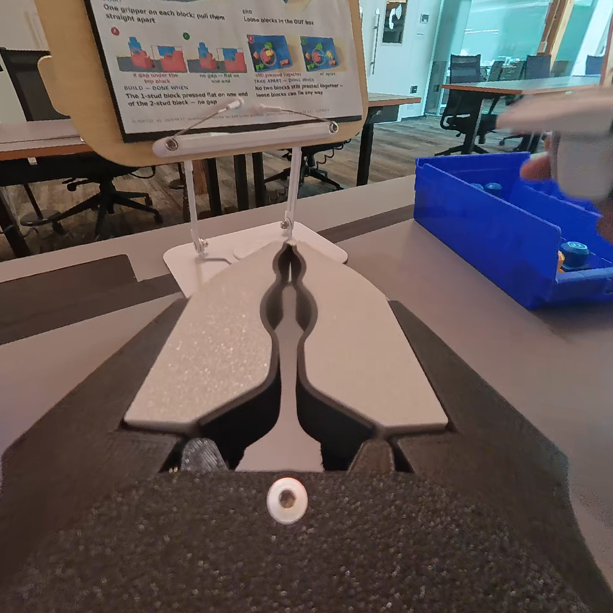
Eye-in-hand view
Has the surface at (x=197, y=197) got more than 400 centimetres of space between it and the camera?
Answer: no
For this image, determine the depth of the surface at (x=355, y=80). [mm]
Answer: about 389 millimetres
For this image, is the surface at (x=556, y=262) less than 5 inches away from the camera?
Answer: no
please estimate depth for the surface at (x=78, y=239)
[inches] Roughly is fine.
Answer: about 79 inches
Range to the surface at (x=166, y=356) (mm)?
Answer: about 77 millimetres
